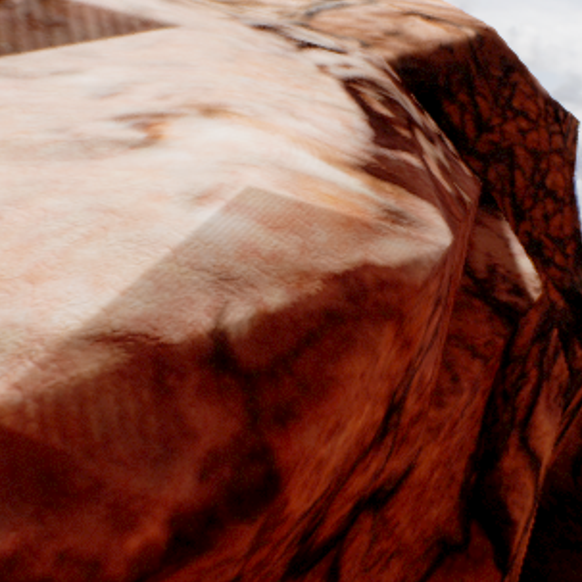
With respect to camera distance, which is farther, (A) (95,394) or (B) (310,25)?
(B) (310,25)

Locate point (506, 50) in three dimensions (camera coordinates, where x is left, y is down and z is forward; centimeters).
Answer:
(-343, -383, 933)

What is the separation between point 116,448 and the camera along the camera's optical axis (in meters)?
2.48

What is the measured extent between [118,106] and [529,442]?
5.78 metres

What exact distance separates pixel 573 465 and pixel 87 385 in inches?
534

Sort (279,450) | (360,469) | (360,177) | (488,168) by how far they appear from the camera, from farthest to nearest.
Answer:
(488,168) > (360,177) > (360,469) > (279,450)

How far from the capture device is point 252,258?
3.13m

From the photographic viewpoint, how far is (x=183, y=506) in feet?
8.25

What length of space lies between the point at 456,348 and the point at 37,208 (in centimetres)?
397

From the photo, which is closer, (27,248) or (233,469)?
(233,469)

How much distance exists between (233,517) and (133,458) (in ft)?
1.55

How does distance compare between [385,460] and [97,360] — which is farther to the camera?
[385,460]

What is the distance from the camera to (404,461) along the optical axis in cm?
491

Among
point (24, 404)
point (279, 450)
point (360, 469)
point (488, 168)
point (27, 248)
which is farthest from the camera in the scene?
point (488, 168)

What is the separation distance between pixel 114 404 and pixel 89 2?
17.7 ft

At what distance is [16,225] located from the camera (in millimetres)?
3196

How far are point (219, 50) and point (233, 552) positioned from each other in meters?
4.86

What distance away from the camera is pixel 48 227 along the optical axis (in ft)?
10.4

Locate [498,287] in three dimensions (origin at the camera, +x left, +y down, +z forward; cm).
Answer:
(-225, -6, 658)

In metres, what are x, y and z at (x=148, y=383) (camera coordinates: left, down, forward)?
(0.58, 0.37, 2.62)

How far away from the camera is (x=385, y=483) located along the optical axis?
187 inches

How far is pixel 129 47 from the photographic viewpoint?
6076 millimetres

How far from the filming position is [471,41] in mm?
8925
